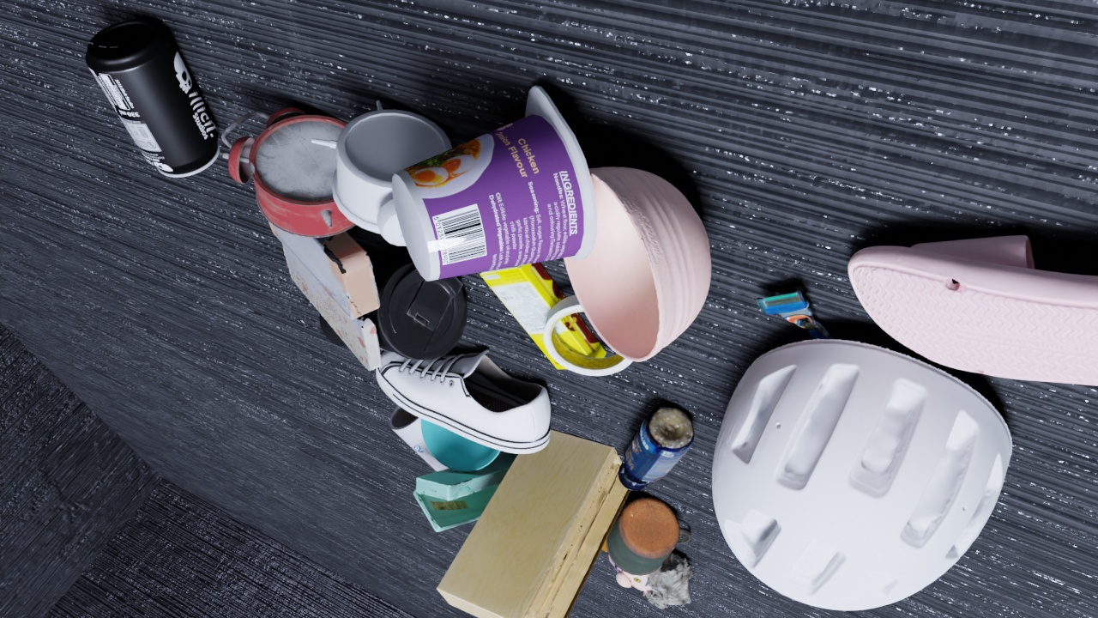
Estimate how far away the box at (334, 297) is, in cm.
85.0
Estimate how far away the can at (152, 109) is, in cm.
80.9
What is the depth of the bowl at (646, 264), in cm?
60.2
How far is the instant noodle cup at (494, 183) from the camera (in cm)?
58.9
